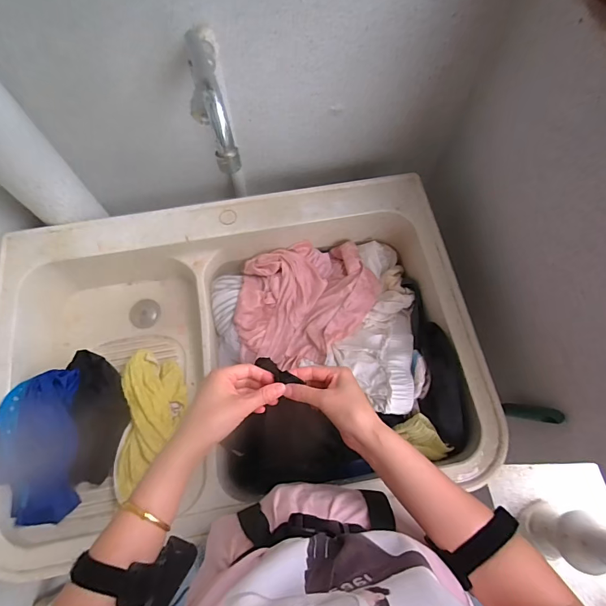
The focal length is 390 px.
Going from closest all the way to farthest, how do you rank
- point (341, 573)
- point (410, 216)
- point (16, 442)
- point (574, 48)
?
point (341, 573) → point (574, 48) → point (16, 442) → point (410, 216)

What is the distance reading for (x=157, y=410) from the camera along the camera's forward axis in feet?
2.167

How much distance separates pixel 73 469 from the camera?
2.055 ft

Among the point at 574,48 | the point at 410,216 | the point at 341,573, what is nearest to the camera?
the point at 341,573

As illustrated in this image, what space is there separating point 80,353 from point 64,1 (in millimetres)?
538

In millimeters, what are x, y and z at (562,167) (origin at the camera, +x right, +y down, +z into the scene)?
(363, -190, 543)

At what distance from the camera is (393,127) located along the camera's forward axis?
2.693 feet

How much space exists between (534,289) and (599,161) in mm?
214

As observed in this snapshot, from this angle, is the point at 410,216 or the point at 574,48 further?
the point at 410,216

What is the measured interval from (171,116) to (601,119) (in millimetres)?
651

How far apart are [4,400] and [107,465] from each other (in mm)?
201

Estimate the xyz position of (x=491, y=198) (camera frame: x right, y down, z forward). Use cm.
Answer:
(34.6, -19.2, 71.4)

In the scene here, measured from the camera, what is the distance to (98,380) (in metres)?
0.679

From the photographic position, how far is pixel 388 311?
2.576 ft

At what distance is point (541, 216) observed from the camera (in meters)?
0.596

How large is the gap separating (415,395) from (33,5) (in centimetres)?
82.6

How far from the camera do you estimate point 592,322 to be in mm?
526

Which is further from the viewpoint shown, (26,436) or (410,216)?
(410,216)

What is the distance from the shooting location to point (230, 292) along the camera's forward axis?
0.803m

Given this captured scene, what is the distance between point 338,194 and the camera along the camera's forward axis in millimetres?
784

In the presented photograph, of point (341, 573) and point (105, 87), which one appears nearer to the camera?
point (341, 573)

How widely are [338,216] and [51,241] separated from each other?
1.837ft

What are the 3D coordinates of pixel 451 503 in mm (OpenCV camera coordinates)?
(147, 198, 382)
